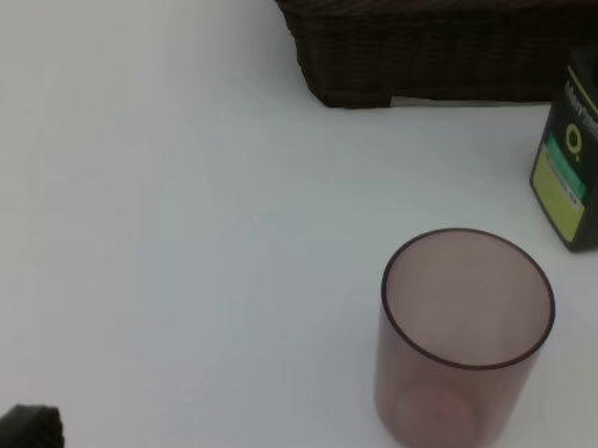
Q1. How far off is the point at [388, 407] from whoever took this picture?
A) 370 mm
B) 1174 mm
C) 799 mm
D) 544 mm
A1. A

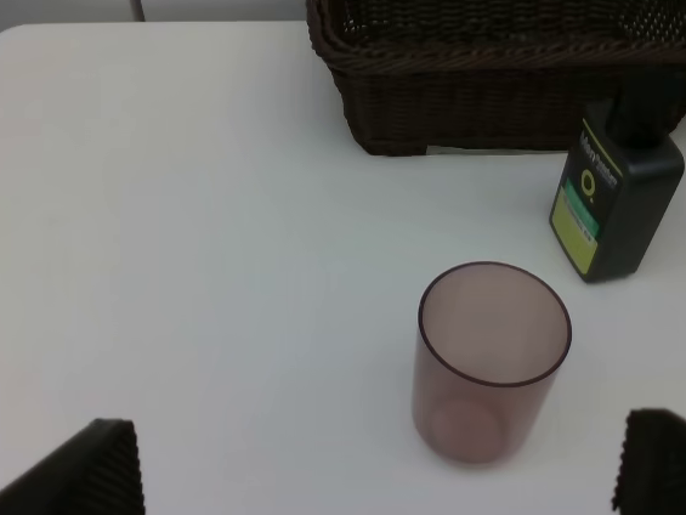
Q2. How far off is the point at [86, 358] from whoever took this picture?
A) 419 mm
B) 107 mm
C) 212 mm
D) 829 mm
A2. A

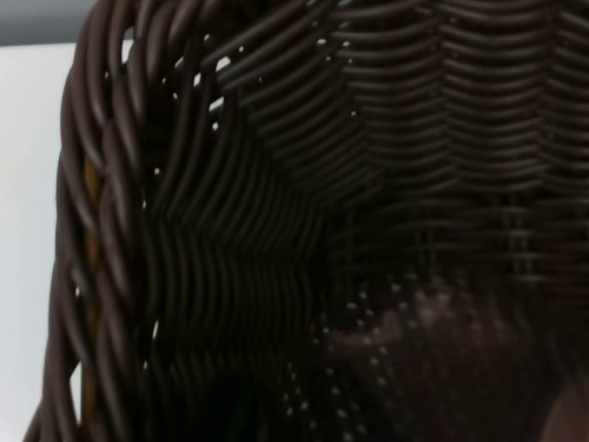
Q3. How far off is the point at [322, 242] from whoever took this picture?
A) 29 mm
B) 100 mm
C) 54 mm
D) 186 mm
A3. D

